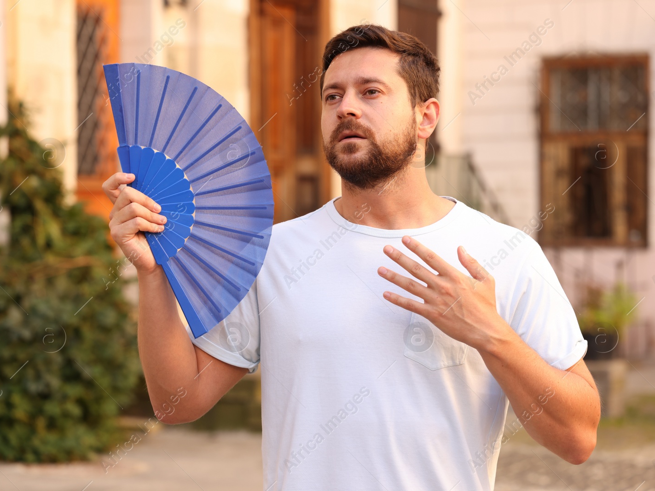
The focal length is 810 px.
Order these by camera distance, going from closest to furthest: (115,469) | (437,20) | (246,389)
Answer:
(115,469), (246,389), (437,20)

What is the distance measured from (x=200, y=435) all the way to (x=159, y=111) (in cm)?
499

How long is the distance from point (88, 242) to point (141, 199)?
3925 mm

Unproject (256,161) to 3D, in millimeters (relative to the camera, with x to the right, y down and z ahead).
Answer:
(-168, -198, 1896)

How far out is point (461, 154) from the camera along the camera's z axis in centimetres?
996

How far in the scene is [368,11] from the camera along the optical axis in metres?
9.10

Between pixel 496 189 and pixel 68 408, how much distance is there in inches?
301

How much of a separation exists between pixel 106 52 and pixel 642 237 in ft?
24.7

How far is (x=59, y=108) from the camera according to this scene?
5.99 metres

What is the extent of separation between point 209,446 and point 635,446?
3.37 m

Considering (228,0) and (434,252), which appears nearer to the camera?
(434,252)

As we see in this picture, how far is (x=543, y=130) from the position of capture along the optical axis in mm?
11221

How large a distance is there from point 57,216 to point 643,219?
815 cm

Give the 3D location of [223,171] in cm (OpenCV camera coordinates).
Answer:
(-24, -17, 188)

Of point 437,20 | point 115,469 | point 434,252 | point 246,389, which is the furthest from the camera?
point 437,20

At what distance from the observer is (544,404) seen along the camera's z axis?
69.1 inches

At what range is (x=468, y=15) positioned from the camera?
1156cm

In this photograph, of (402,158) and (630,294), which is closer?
(402,158)

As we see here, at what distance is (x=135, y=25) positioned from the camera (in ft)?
22.4

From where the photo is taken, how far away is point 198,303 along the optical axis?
6.06 feet

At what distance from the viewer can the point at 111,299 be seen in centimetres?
536

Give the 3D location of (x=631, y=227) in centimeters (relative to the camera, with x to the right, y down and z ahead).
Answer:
(416, -25, 1106)

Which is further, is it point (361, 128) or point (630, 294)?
point (630, 294)
